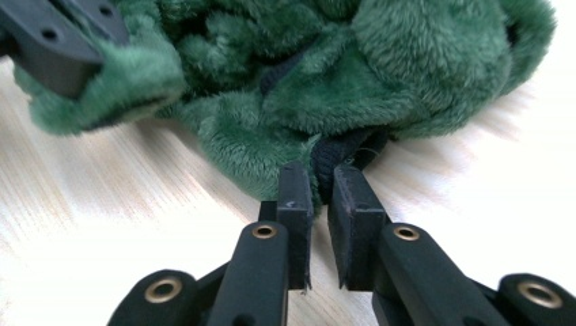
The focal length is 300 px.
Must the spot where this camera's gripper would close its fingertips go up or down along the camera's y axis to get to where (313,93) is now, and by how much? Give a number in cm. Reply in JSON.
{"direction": "up", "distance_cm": 3.1}

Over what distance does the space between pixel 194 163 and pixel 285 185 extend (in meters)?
0.081

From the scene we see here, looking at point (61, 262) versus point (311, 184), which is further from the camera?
point (61, 262)

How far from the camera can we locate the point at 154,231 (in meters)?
0.129

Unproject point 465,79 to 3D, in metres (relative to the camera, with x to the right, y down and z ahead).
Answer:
(0.059, -0.028, 0.098)

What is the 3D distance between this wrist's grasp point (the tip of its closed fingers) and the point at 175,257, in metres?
0.065

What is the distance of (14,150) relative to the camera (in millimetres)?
167

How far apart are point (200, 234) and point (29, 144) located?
12.4 centimetres

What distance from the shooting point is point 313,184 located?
91 mm

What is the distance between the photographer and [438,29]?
0.094 metres

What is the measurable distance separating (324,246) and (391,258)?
0.052 meters

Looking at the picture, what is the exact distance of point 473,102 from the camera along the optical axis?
0.104 meters

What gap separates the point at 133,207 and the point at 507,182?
0.165 m

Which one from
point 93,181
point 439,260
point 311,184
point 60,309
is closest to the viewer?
point 439,260

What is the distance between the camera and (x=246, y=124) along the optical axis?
0.336ft

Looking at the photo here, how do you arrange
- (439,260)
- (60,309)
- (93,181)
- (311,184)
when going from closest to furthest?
(439,260), (311,184), (60,309), (93,181)

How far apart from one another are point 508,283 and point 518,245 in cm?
7.5

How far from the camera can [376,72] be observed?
98 millimetres

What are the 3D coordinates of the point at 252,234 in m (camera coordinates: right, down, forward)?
(-0.008, 0.015, 0.063)

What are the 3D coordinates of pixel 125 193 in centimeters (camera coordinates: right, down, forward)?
(-7.8, 1.5, 14.2)

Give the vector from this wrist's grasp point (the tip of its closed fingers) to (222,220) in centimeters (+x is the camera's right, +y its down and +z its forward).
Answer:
(-3.7, 1.9, 1.6)

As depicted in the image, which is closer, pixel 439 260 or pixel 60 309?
pixel 439 260

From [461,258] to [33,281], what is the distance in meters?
0.173

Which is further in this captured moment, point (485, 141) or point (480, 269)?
point (485, 141)

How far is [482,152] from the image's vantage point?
0.132 meters

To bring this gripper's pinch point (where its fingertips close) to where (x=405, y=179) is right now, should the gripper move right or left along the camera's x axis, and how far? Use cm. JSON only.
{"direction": "right", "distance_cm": 4.3}

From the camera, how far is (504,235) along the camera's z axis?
11.2 cm
